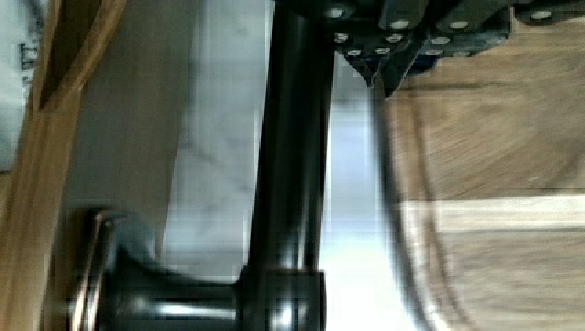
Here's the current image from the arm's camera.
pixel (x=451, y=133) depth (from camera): 20.8 cm
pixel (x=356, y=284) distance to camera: 19.1 cm
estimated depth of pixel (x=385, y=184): 20.1 cm
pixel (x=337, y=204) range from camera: 20.0 cm
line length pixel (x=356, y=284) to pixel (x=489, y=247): 6.4 cm
